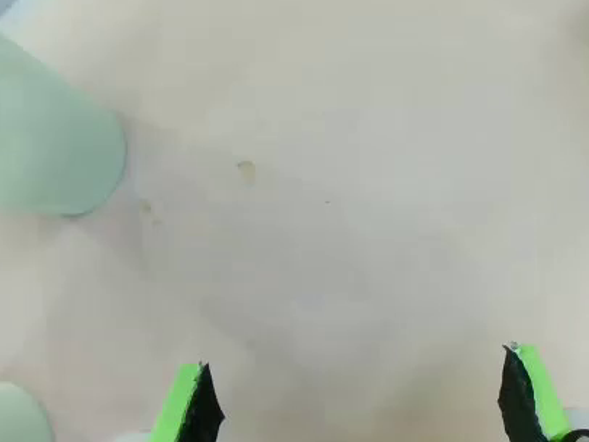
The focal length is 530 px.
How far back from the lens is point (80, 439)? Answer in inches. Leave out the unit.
10.7
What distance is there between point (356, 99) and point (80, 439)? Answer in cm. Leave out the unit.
24.5
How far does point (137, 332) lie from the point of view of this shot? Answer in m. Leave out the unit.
0.270
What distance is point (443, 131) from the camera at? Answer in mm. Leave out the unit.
246
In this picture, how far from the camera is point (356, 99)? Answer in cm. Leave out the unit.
25.7
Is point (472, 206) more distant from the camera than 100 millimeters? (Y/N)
Y
